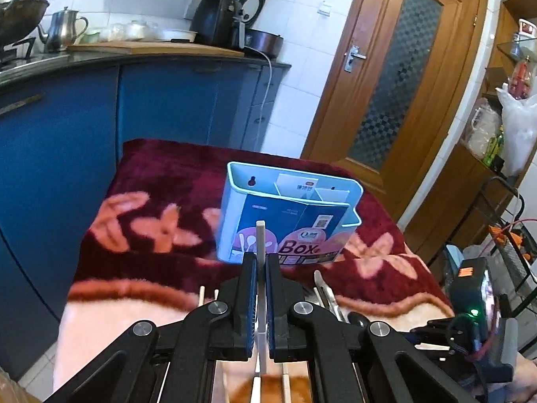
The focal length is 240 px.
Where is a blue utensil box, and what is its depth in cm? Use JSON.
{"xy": [308, 215], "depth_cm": 26.8}
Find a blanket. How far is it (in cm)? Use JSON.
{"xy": [149, 245], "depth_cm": 30.5}
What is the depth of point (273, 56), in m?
1.314
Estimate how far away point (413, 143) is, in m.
1.347
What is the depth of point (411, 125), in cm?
130.3
